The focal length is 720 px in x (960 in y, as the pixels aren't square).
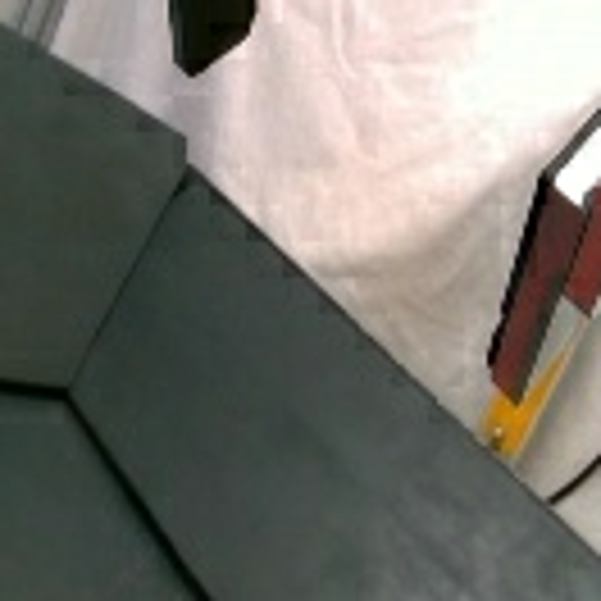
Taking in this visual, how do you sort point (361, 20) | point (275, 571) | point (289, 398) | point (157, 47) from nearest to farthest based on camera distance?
point (275, 571), point (289, 398), point (361, 20), point (157, 47)

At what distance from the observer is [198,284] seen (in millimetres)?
600

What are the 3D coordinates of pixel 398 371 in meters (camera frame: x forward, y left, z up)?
(0.545, -0.075, -0.041)

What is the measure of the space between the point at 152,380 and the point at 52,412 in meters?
0.075

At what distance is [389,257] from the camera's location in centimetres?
64.6

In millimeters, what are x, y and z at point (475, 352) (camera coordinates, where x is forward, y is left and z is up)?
(600, -148, -33)

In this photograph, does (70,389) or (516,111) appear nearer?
(70,389)

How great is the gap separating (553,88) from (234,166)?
1.062 ft

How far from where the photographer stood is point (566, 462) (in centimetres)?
57.7

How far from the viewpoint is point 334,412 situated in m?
0.526

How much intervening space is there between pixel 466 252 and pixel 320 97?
0.678 ft

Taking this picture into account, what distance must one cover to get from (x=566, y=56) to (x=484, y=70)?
0.071m

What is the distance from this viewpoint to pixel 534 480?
1.923 feet

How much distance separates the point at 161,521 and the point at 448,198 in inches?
12.72

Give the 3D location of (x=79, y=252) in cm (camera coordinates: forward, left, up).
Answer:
(57.0, 17.6, 2.8)

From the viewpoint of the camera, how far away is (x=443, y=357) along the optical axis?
0.612 meters

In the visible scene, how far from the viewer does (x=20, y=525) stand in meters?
0.410

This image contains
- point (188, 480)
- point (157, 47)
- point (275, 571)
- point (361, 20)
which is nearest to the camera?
point (275, 571)

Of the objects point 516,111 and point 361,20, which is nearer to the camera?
point 516,111

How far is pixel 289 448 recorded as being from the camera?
1.672 feet

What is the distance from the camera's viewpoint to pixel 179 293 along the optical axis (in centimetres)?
59.4

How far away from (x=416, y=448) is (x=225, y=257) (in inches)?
8.32
